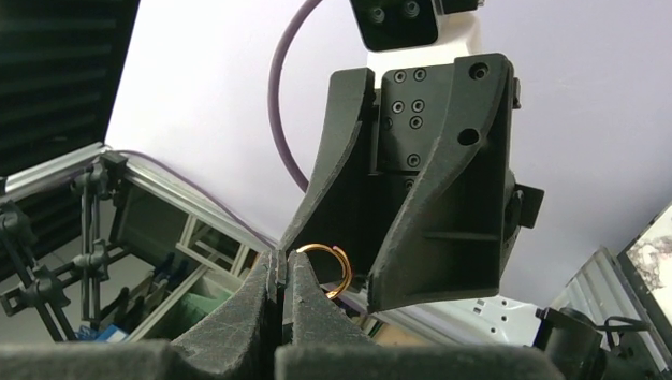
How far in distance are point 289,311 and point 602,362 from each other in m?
0.559

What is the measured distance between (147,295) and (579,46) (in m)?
3.022

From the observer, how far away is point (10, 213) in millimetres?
636

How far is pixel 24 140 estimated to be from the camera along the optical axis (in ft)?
8.474

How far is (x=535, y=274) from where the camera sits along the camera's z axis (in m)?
0.827

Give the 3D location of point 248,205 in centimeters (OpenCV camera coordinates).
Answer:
(-17.7, 3.1, 92.4)

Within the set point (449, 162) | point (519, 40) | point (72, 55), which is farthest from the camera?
point (72, 55)

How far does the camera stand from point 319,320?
0.280 ft

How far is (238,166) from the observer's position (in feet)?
2.952

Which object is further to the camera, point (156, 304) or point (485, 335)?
point (156, 304)

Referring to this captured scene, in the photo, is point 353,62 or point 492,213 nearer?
point 492,213

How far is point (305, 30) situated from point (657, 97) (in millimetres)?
530

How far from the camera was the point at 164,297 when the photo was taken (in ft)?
10.181

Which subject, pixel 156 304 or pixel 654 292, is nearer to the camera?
pixel 654 292

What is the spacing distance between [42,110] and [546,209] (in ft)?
9.136

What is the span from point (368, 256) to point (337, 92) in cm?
8.0

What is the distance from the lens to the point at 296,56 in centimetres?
79.8

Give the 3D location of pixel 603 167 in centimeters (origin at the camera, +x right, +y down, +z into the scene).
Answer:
(40.8, -3.3, 73.7)

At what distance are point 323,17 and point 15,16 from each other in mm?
2146

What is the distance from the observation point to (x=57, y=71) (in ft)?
8.338

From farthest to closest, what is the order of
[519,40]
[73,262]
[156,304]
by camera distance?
[156,304] → [73,262] → [519,40]

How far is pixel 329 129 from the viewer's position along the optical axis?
0.218 m

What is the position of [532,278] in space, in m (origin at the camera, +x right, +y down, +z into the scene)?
(0.341, 0.155, 0.831)
